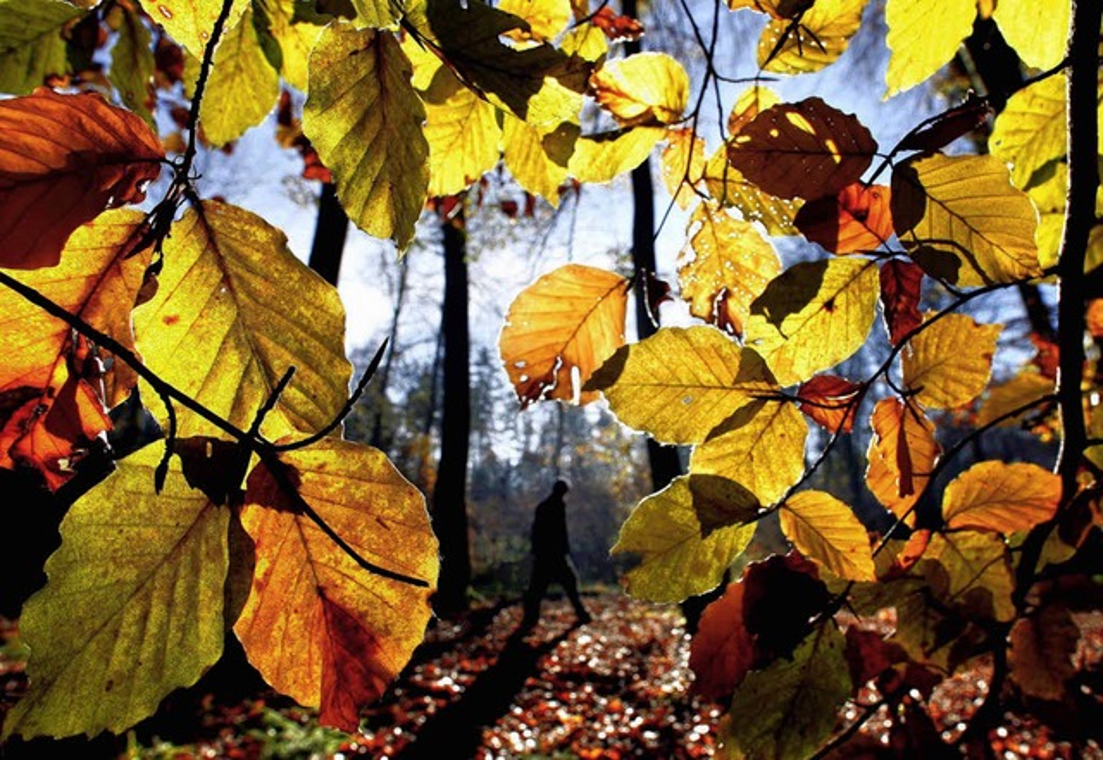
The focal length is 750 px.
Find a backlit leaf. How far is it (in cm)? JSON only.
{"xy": [328, 586], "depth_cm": 19.0}
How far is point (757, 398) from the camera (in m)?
0.258
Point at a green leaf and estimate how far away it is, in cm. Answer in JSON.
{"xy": [243, 324], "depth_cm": 20.6}
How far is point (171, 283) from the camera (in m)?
0.200
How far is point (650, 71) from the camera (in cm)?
29.5
